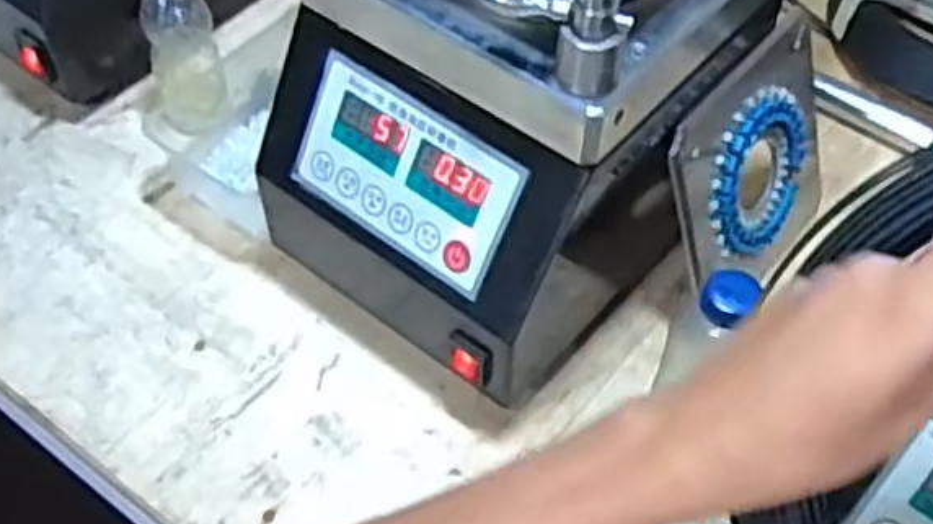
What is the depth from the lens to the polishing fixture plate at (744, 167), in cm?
69.2
